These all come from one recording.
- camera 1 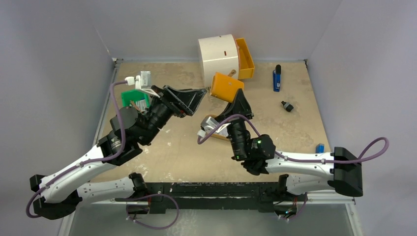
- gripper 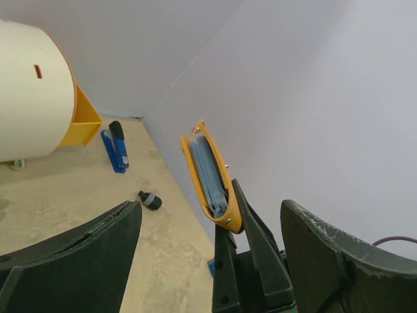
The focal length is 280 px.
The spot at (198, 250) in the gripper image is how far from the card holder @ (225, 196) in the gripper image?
0.662 meters
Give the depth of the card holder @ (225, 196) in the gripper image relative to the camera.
0.193 meters
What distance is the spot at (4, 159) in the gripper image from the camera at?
0.504 meters
